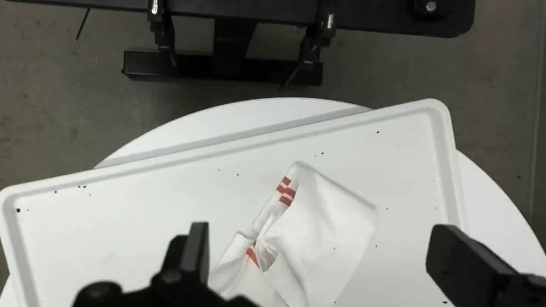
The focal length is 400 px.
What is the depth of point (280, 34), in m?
1.336
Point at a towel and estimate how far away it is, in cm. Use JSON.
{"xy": [317, 269], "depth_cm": 58.4}
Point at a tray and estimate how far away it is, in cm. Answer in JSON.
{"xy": [121, 225], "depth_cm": 59.4}
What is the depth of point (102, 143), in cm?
138.5
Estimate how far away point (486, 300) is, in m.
0.127
